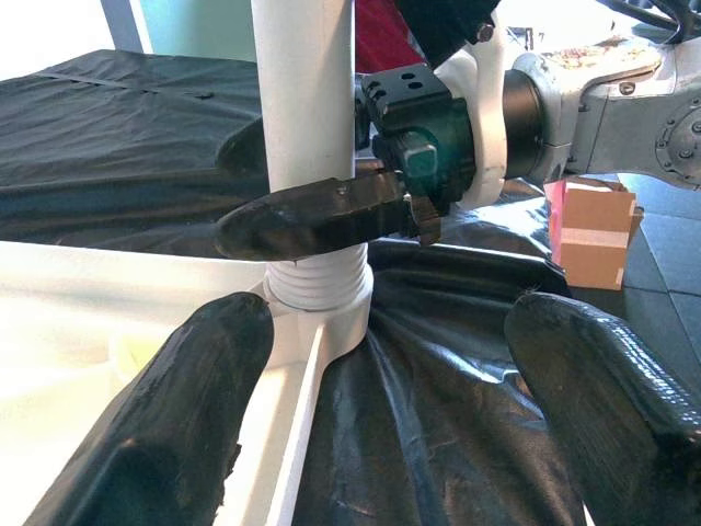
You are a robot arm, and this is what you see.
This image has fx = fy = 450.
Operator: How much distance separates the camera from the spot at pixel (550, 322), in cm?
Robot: 8.6 centimeters
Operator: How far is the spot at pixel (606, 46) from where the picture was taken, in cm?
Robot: 18.4 centimeters
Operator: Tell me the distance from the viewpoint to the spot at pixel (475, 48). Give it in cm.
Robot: 14.6 centimeters
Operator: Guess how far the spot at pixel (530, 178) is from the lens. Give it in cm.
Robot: 20.3 centimeters
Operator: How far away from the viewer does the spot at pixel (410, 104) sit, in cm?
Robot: 16.4 centimeters
